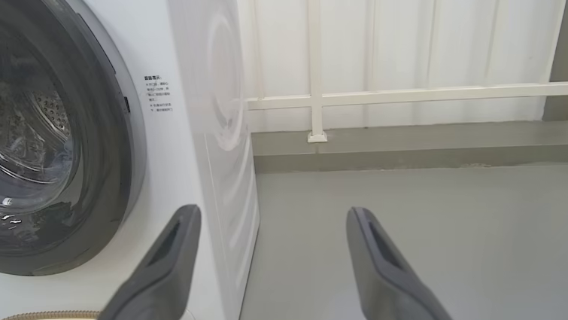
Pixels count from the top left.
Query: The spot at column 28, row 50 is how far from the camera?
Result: About 16.3 inches
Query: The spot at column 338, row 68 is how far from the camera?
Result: About 50.1 inches
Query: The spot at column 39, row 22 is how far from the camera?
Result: About 15.1 inches
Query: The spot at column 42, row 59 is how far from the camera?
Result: About 16.3 inches
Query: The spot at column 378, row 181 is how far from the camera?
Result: About 46.9 inches
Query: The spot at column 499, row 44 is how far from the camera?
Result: About 48.5 inches
